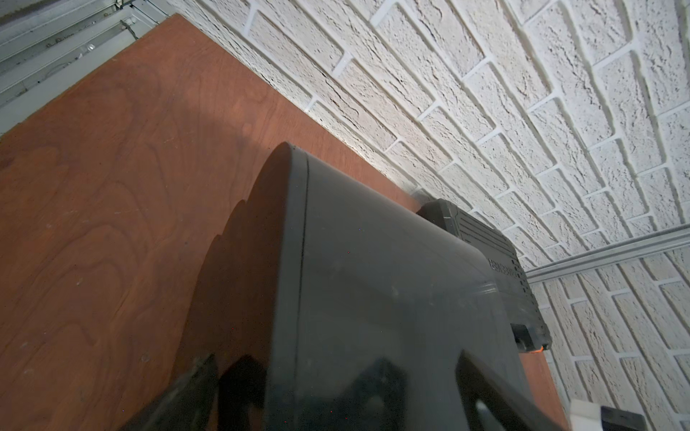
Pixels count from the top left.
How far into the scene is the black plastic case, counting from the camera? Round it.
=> 0.51m
